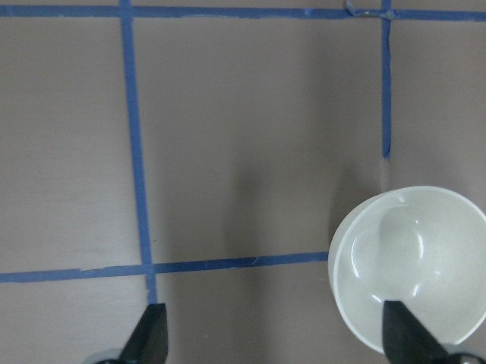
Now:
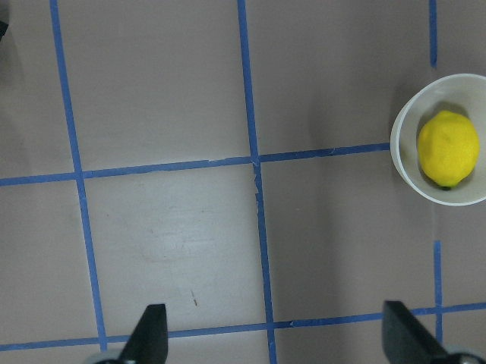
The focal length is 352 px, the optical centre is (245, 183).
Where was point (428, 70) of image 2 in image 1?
[380, 162]
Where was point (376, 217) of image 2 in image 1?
[309, 346]
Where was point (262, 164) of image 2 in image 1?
[158, 276]
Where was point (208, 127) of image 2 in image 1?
[82, 223]
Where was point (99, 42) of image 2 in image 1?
out of view
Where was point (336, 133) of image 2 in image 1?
[260, 237]
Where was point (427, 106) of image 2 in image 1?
[378, 207]
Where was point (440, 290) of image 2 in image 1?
out of view
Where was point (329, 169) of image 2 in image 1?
[250, 284]
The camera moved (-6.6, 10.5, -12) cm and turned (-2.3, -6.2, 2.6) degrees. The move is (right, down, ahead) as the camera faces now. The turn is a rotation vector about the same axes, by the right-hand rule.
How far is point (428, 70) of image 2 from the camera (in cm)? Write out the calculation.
Match in image 1: (380, 162)
Lens distortion: small
Without the rotation = (380, 162) rotated by (2.3, 6.2, -2.6) degrees = (425, 139)
Parallax in y = 139 - 70 = 69 px
Pixels from centre = 139 - 183 = -44 px
Depth = (focal length · move down - pixels from centre · move ahead) / parallax = (352 · 10.5 - (-44) · (-12)) / 69 = (3696 - 528) / 69 = 3168 / 69 = 45.9 cm
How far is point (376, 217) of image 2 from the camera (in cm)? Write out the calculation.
Match in image 1: (309, 346)
Lens distortion: small
Without the rotation = (309, 346) rotated by (2.3, 6.2, -2.6) degrees = (355, 329)
Parallax in y = 329 - 217 = 112 px
Pixels from centre = 329 - 183 = 146 px
Depth = (focal length · move down - pixels from centre · move ahead) / parallax = (352 · 10.5 - 146 · (-12)) / 112 = (3696 - (-1752)) / 112 = 5448 / 112 = 48.6 cm
